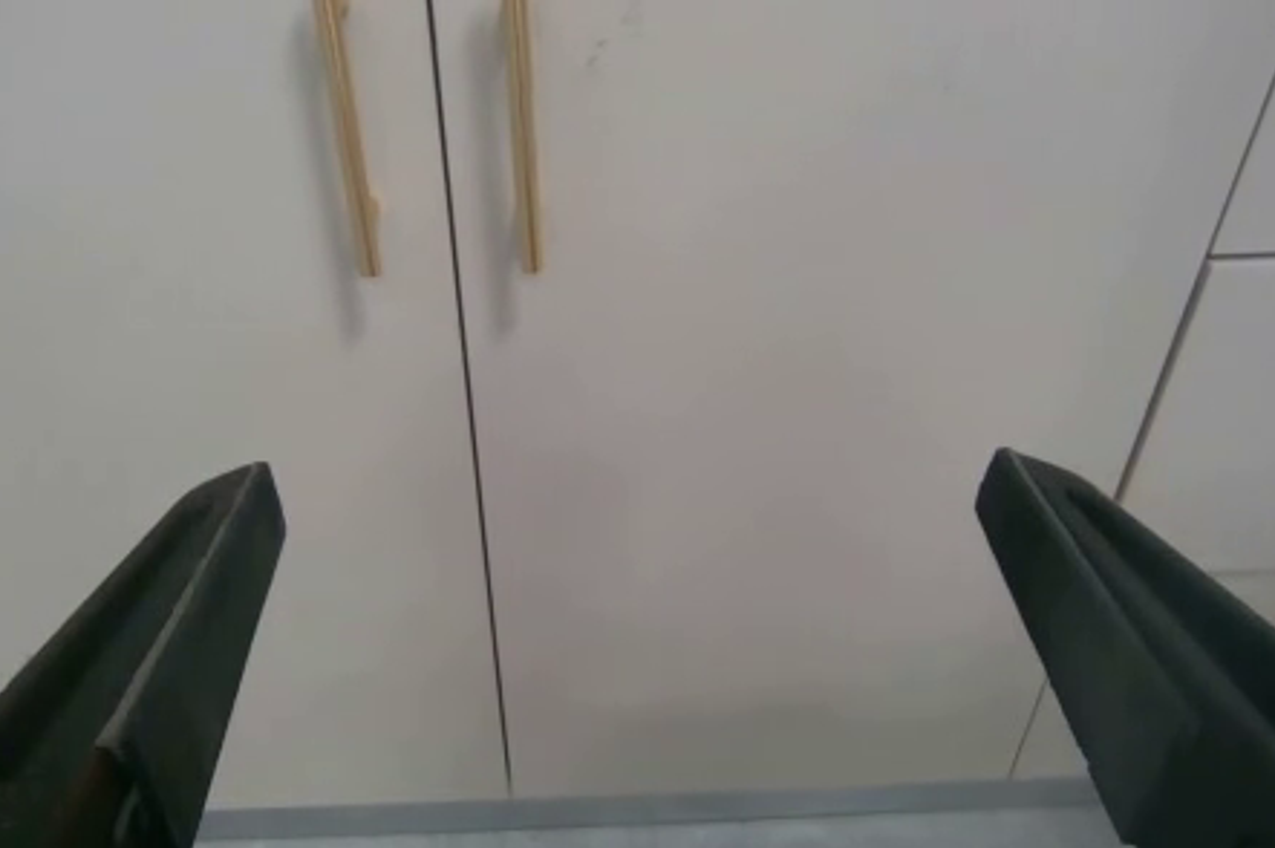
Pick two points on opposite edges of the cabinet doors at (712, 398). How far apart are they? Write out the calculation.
Real span ≈ 39.7 cm
Edge pixels: (477, 398), (1146, 398)
Span in pixels = 1146 - 477 = 669 px
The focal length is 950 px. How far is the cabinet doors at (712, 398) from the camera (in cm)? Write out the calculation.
Distance = focal length × real span / span in pixels = 950 × 39.7 / 669 = 56.4 cm
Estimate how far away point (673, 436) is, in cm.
56.3
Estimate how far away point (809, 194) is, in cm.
47.9
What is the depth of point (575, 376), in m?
0.54
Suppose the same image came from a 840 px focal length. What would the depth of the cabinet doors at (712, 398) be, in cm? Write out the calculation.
Distance = focal length × real span / span in pixels = 840 × 39.7 / 669 = 49.8 cm
